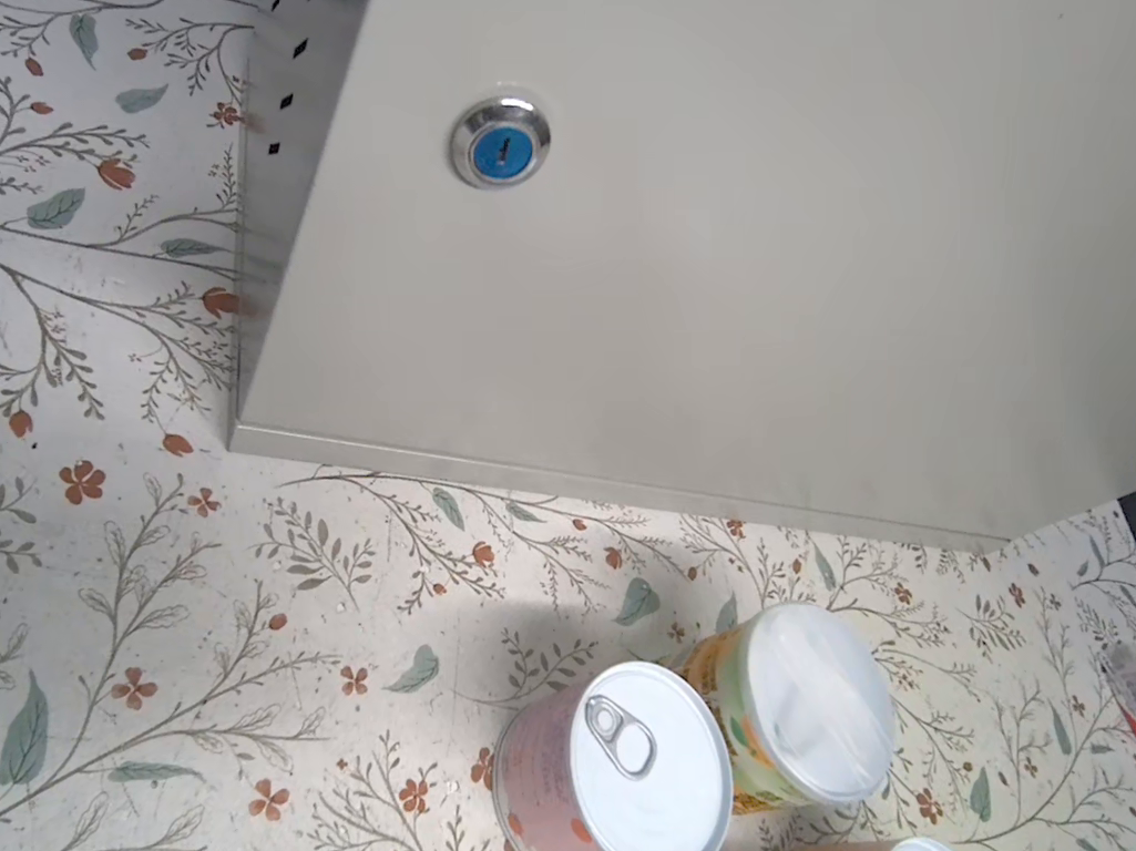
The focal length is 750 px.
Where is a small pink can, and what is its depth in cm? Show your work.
Position in the image: (612, 776)
Edge pixels: (493, 771), (730, 771)
Span in the image = 730 - 493 = 237 px
True span ≈ 9.4 cm
Depth = focal length × true span / span in the image = 750 × 9.4 / 237 = 29.7 cm
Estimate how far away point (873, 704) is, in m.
0.305
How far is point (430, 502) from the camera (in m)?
0.358
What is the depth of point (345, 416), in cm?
30.9
